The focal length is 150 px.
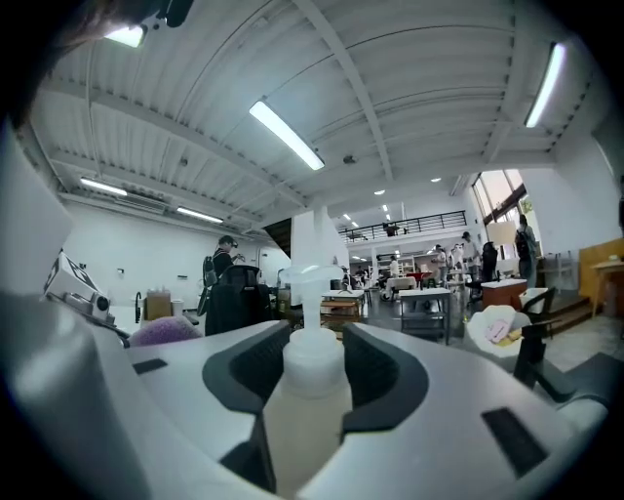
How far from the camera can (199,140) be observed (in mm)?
1431

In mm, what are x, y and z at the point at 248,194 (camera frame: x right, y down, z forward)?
(-1586, -1346, 3185)

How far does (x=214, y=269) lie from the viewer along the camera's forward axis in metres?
1.712

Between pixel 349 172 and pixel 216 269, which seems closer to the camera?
pixel 216 269

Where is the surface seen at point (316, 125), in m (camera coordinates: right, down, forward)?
(0.018, -1.678, 1.606)

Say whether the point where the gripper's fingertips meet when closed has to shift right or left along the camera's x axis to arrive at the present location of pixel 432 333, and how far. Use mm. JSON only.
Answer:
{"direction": "right", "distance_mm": 1791}

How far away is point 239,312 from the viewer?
91.4 cm

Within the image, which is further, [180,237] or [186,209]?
[180,237]

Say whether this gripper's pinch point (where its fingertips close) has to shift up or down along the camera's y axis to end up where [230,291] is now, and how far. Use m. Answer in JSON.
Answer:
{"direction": "down", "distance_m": 0.215}

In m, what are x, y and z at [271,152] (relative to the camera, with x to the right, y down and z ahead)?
(-0.697, -1.582, 2.048)

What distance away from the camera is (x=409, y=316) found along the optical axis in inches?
79.03

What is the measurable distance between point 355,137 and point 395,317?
118.87 inches

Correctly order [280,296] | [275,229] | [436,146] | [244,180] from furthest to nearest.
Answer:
[275,229] > [280,296] > [244,180] > [436,146]

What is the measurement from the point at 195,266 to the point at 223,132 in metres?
4.187

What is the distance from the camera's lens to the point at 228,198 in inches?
127.76

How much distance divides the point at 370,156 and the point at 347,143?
50.5cm

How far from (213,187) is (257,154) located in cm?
149.7

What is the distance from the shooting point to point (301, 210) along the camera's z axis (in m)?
3.576

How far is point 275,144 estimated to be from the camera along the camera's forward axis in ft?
6.170

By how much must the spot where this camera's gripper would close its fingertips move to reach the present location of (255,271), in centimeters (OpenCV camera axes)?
(-46.8, 11.1, 102.1)

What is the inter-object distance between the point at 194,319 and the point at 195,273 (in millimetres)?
4282

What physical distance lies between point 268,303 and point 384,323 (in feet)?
6.842

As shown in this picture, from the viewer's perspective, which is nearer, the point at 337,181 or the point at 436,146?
the point at 436,146

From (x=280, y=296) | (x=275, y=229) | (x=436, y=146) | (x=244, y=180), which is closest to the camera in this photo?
(x=436, y=146)

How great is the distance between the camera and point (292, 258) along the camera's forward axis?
146.14 inches

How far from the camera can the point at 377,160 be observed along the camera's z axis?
2.229 meters

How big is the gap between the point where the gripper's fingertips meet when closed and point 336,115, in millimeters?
2239
